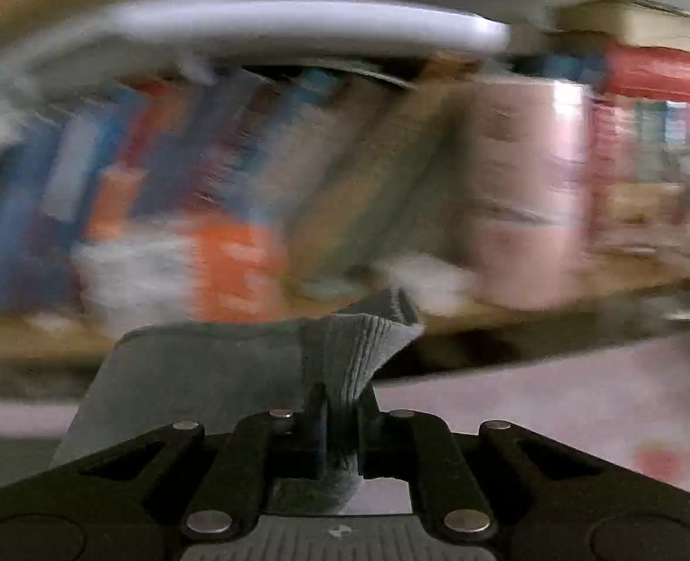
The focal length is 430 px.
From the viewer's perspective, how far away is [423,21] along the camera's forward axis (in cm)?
20.1

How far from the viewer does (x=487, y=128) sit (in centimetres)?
26.8

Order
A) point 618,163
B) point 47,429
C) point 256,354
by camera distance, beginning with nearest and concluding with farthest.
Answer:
point 256,354 < point 47,429 < point 618,163

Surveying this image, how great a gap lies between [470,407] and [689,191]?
0.999ft

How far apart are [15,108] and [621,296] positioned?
1.845ft

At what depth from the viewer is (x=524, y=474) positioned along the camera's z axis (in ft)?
0.22

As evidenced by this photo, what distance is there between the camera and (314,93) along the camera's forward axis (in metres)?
0.31

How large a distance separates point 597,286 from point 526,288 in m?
0.08

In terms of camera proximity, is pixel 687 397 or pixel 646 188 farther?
pixel 646 188

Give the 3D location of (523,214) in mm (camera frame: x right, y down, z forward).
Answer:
(119, -44, 275)

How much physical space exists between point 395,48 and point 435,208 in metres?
0.14

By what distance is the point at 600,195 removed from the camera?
35.1 centimetres

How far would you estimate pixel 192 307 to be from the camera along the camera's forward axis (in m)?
0.32

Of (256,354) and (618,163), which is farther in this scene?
(618,163)

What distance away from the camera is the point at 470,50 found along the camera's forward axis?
0.747 ft

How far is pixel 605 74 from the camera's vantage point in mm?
324

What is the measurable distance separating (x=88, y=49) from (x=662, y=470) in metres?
0.65

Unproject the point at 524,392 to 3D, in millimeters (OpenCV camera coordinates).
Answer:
(126, 77, 282)

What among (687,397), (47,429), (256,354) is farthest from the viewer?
(47,429)

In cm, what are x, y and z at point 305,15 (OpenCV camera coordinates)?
(-2.0, -13.6, 19.6)

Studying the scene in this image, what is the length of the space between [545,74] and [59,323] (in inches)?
19.33

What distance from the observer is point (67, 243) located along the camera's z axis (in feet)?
1.14
